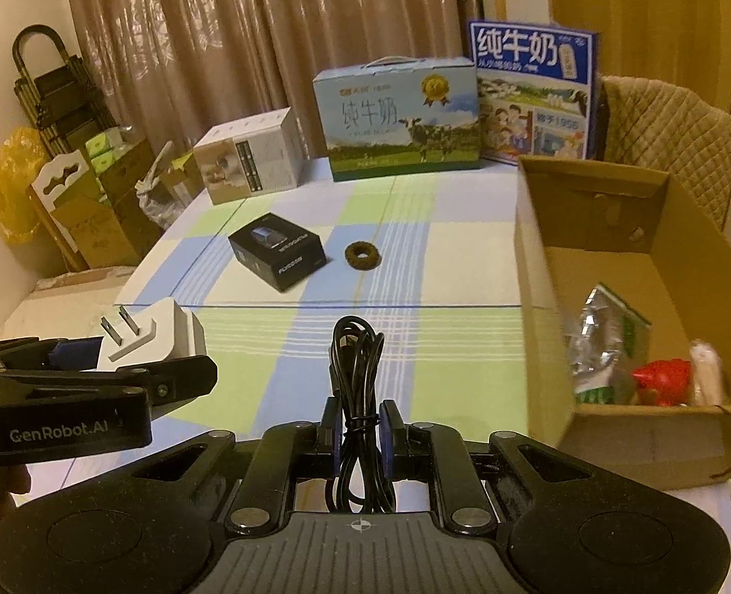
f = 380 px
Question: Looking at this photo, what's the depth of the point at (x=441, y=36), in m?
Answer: 1.173m

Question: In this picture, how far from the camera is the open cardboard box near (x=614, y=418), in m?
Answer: 0.156m

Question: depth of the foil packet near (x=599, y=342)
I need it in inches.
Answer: 11.6in

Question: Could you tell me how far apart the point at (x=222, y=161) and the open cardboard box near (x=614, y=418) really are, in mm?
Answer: 706mm

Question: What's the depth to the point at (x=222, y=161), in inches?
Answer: 25.4in

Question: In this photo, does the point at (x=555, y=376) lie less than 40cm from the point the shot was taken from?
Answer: yep

